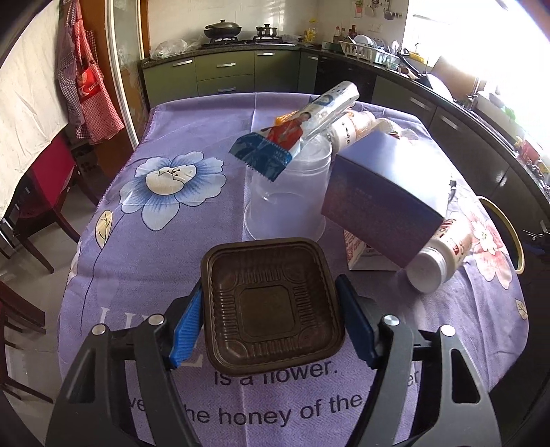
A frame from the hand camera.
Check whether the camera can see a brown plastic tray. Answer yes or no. Yes.
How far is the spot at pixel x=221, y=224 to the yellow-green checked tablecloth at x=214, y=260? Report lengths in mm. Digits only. Yellow-green checked tablecloth not found.
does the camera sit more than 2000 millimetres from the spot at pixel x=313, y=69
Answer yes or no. No.
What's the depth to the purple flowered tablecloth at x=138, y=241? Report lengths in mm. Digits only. 182
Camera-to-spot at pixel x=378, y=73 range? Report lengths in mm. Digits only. 822
